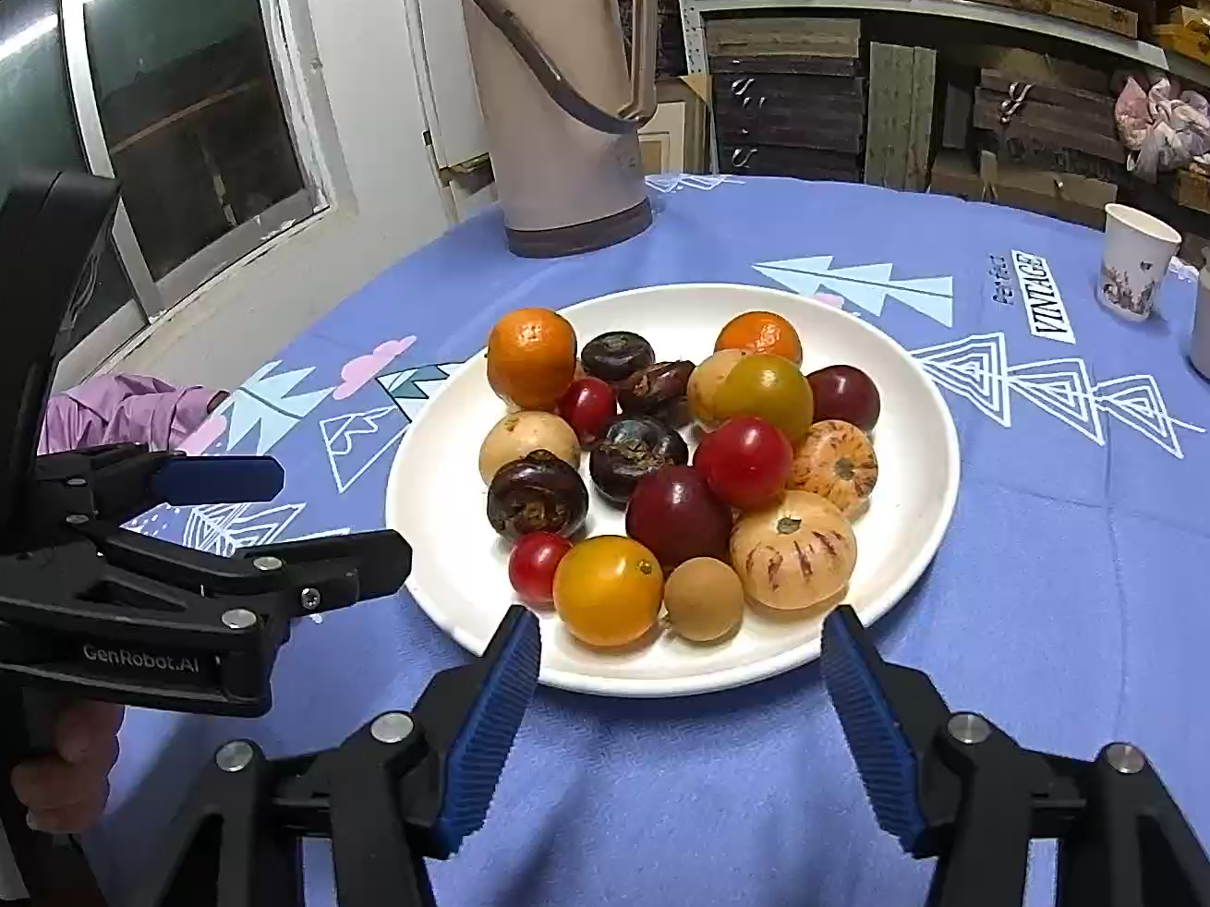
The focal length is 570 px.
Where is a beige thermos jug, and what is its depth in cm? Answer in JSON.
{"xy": [561, 95], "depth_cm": 39.5}
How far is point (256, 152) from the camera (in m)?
0.962
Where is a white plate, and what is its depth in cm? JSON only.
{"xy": [433, 503], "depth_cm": 24.5}
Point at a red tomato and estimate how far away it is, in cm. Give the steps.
Pixel: (745, 457)
Edges: (710, 488), (784, 435)
Span in pixels = sqrt((784 - 710)^2 + (488 - 435)^2) = 91 px
Physical span ≈ 3.2 cm
Distance from the camera = focal length * physical span / span in pixels = 570 * 3.2 / 91 = 20.0 cm
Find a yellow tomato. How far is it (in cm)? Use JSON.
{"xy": [607, 583], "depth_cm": 17.8}
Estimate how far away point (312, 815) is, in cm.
5.9
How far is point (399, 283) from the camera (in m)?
0.517
